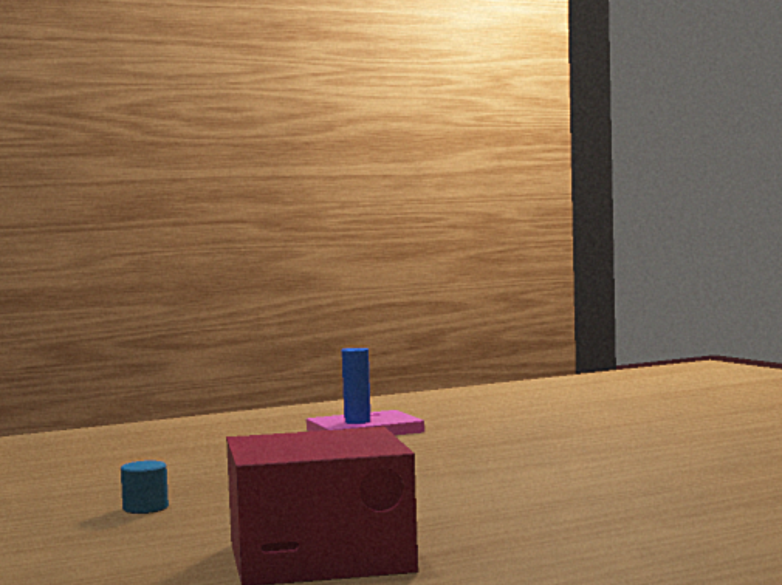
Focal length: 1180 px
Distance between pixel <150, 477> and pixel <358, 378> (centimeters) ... 22.9 centimetres
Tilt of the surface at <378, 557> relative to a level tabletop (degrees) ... 90°
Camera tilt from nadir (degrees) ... 86°
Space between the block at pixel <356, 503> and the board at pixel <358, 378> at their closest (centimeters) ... 23.7 centimetres
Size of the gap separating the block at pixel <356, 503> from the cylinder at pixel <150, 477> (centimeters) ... 8.1 centimetres
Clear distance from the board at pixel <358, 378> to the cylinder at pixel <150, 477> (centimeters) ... 18.4 centimetres
